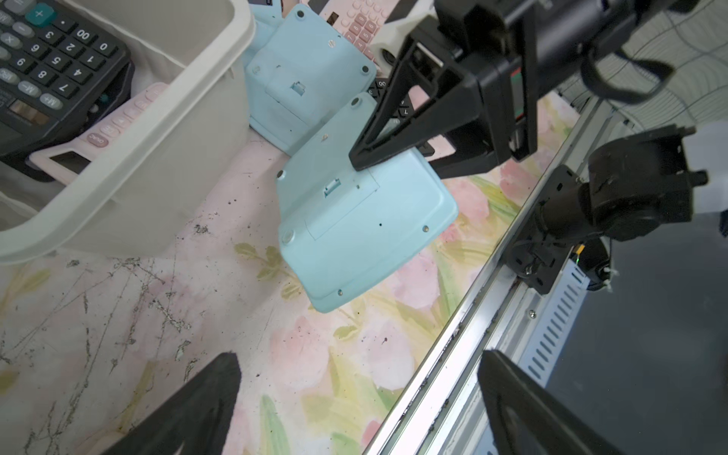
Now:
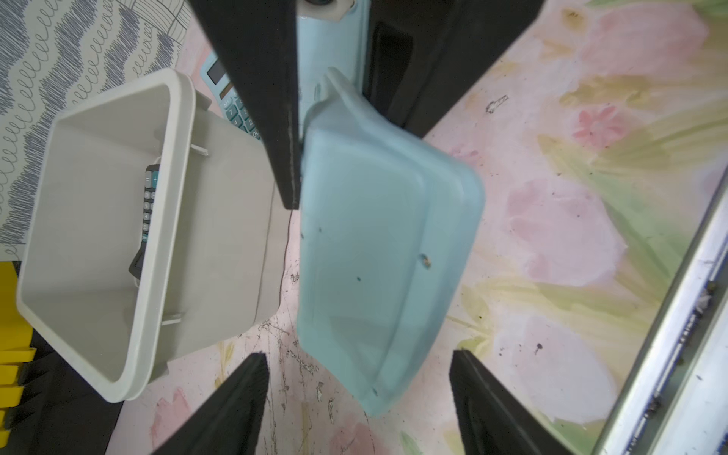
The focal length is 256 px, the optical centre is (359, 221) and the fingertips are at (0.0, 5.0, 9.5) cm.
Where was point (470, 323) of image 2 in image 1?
[350, 315]
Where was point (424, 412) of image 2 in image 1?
[291, 378]
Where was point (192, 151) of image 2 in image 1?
[227, 71]
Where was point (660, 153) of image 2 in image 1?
[462, 255]
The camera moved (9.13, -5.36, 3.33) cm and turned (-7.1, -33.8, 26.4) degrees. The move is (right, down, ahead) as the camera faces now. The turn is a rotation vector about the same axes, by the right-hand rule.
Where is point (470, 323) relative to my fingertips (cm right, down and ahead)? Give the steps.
In image 1: (350, 315)
Lens distortion: small
With the camera's turn undone = (350, 315) rotated by (7.1, 33.8, -26.4) degrees = (556, 251)
Disparity in x = 556 − 470 = 86 px
Pixels from centre = 556 − 359 = 197 px
Depth = (focal length × move right − pixels from centre × move ahead) / disparity = (256 × 9.13 − 197 × 3.33) / 86 = (2337.28 − 656.01) / 86 = 1681.27 / 86 = 19.5 cm
Right of the camera ≈ 8.5 cm
Down from the camera ≈ 7.3 cm
From the fingertips = (right, down, depth) − fingertips = (8.5, 7.3, 19.5) − (0.0, 5.0, 9.5) = (8.5, 2.3, 10.0) cm
Is that point where the fingertips would close? no
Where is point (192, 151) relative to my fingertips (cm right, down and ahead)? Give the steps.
In image 1: (227, 71)
Lens distortion: small
With the camera's turn undone = (227, 71) rotated by (7.1, 33.8, -26.4) degrees = (328, 92)
Disparity in x = 328 − 192 = 136 px
Pixels from centre = 328 − 359 = -31 px
Depth = (focal length × move right − pixels from centre × move ahead) / disparity = (256 × 9.13 − (-31) × 3.33) / 136 = (2337.28 − (-103.23)) / 136 = 2440.51 / 136 = 17.9 cm
Right of the camera ≈ -11.7 cm
Down from the camera ≈ -4.6 cm
From the fingertips = (right, down, depth) − fingertips = (-11.7, -4.6, 17.9) − (0.0, 5.0, 9.5) = (-11.7, -9.6, 8.4) cm
Is that point where the fingertips would close? no
